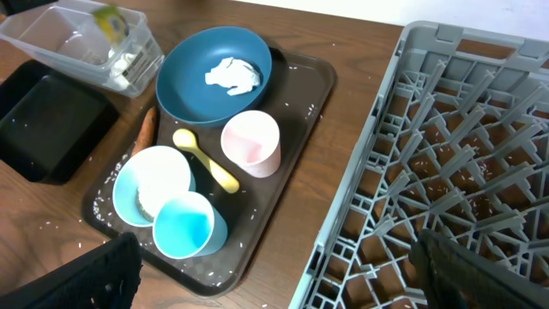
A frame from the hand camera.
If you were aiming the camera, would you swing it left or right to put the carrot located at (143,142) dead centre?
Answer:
left
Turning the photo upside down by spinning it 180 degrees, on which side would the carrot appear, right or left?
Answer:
right
